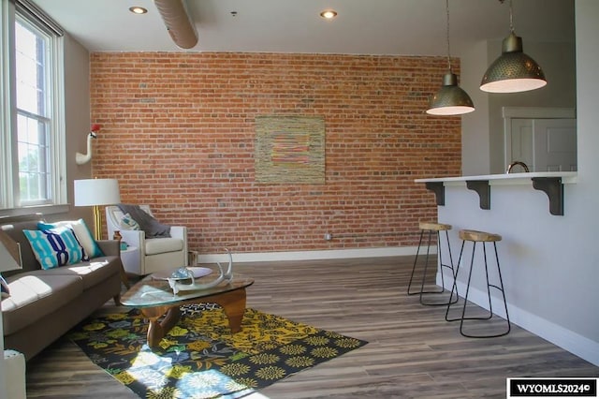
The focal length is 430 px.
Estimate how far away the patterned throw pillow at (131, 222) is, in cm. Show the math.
Opposite edges: (124, 214), (139, 230)
True size ≈ 25.2 cm
Size in pixels = √((139 - 124)² + (230 - 214)²) = 22 px
Depth = focal length · true size / size in pixels = 430 · 25.2 / 22 = 492.5 cm
